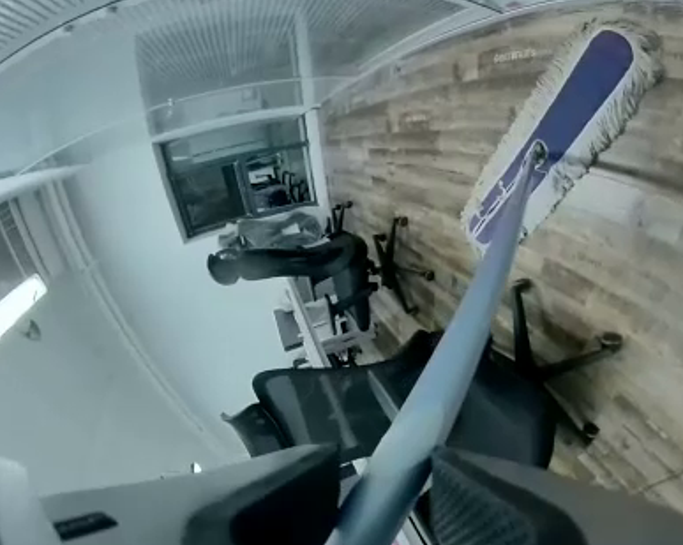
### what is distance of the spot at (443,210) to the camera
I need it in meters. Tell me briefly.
The spot at (443,210) sits about 1.36m away.

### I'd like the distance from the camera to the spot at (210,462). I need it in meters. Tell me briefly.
Estimated at 3.88m.

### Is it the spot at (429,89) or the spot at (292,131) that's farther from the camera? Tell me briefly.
Looks like the spot at (292,131).

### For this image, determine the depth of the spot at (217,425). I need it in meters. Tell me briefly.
The camera is 4.10m from the spot at (217,425).

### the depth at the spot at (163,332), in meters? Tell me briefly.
The depth is 3.35m.

